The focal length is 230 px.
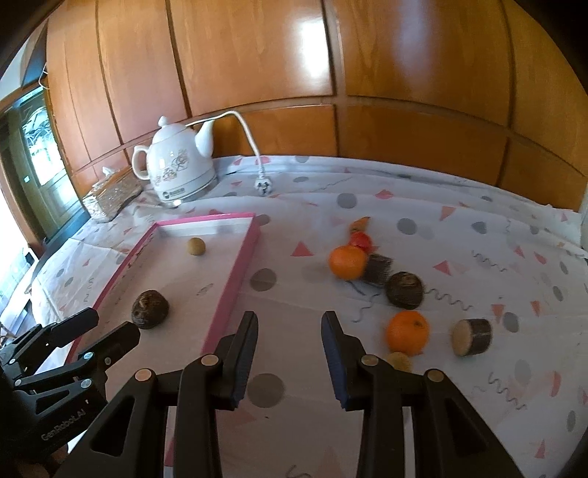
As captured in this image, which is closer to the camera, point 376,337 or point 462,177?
point 376,337

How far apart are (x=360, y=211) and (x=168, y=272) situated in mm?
290

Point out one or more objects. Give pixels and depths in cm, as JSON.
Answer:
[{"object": "small tan ball", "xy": [196, 246], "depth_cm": 28.5}, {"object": "small tan fruit", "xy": [399, 360], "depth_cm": 14.6}, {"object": "pink-rimmed tray", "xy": [235, 271], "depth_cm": 22.8}, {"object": "red fruit", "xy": [360, 239], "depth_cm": 25.8}, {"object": "dark brown round fruit", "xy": [149, 309], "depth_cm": 20.2}]

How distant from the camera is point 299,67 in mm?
333

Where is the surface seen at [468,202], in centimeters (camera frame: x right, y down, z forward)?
(33.8, -10.1, 31.7)

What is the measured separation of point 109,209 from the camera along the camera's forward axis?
0.48 m

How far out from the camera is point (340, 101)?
0.37 m

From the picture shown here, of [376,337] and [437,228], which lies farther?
[437,228]

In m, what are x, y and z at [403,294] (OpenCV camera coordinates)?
(0.112, 0.037, 0.198)

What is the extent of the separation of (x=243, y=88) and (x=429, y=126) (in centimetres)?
40.1

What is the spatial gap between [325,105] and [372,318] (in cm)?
40.6

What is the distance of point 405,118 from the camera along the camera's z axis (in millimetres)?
339

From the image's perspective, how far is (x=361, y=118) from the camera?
37.6cm

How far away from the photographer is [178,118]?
0.48 m

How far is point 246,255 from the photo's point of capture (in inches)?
10.24

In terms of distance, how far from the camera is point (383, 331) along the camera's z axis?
0.19 metres

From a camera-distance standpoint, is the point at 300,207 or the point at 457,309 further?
the point at 300,207

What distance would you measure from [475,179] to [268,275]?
0.48m
